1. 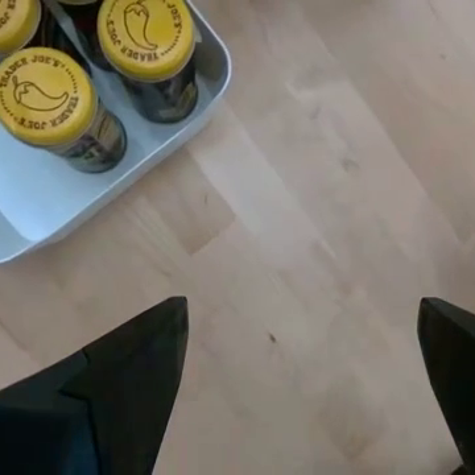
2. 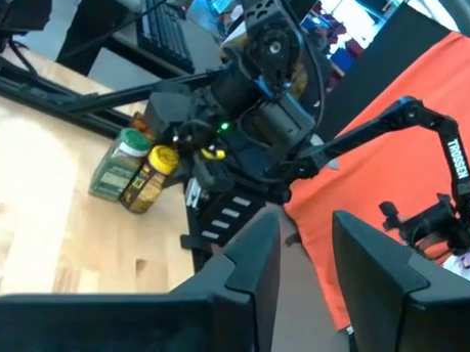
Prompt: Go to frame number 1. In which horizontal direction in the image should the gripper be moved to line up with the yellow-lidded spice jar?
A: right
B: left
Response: B

